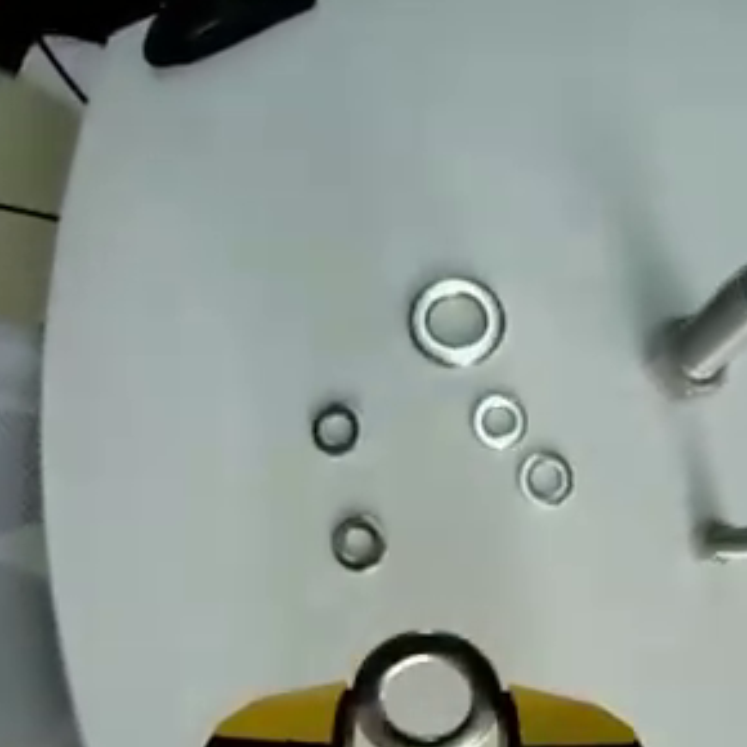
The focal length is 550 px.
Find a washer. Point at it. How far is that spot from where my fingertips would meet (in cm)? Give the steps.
Where the fingertips would meet: at (421, 704), depth ≈ 12.5 cm
Washer: at (446, 289), depth ≈ 20.0 cm
Ahead = object depth - fingertip depth = 20.0 - 12.5 = 7.5 cm
Right of the fingertips ≈ 1.2 cm
Down from the fingertips ≈ -12.4 cm
Distance = √(ahead² + right² + down²) = √(7.5² + 1.2² + (-12.4)²) = 14.5 cm
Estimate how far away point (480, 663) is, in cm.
12.2
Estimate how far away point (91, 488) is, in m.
0.202
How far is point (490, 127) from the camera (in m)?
0.213
